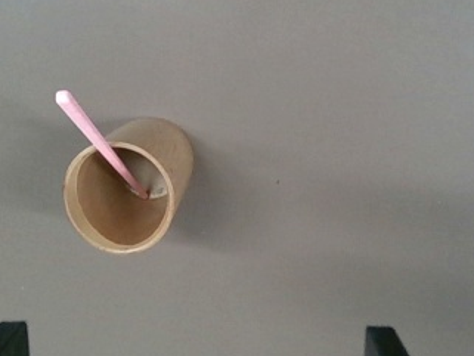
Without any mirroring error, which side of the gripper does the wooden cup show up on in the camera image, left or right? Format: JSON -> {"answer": "left"}
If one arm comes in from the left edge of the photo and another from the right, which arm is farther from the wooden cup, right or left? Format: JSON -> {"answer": "right"}
